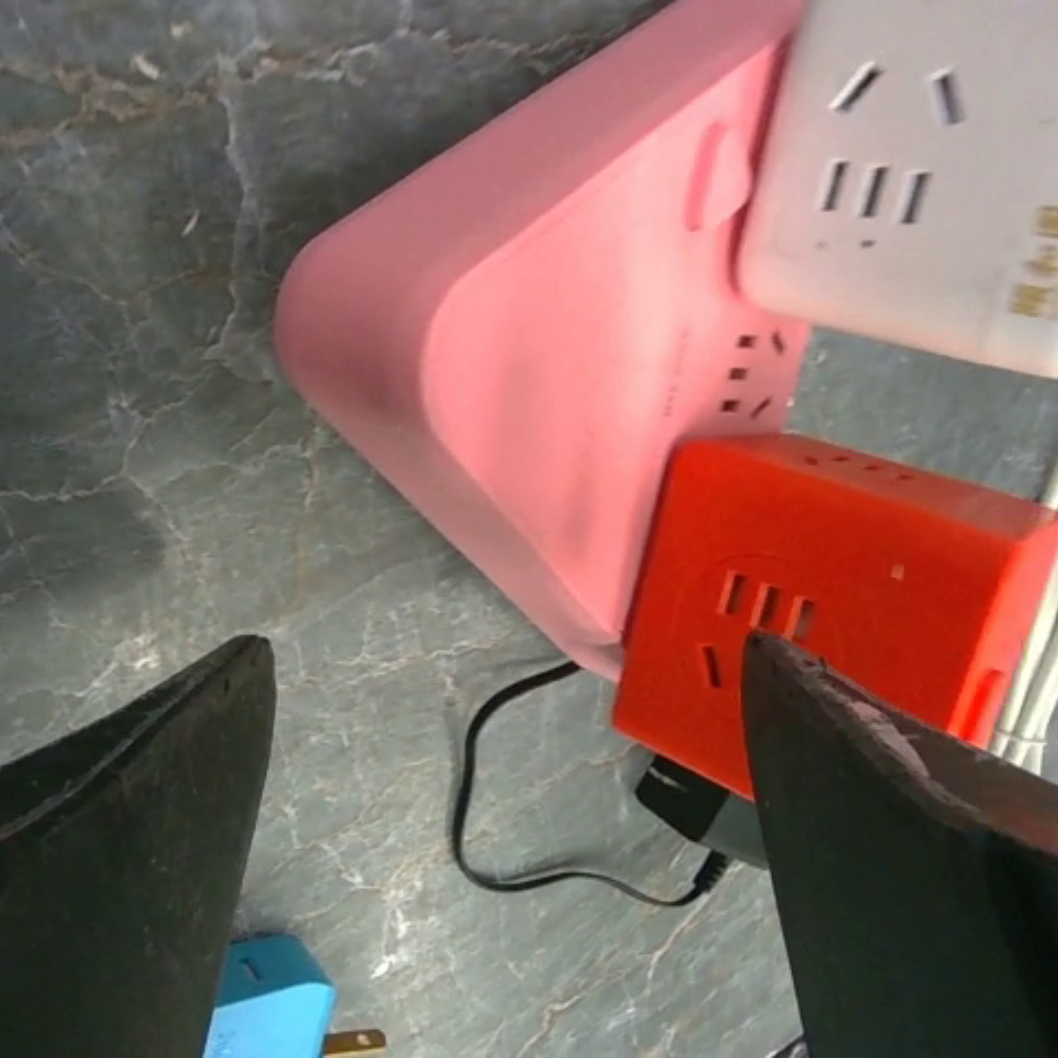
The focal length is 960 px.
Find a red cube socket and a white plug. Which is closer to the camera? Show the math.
Red cube socket: pixel (821, 545), depth: about 15.7 cm
White plug: pixel (990, 137), depth: about 13.5 cm
Depths: 13.5 < 15.7
Answer: white plug
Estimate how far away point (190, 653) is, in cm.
17.0
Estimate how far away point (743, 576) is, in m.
0.17
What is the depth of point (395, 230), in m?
0.13
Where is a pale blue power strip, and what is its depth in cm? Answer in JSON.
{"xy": [276, 992], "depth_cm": 19.0}
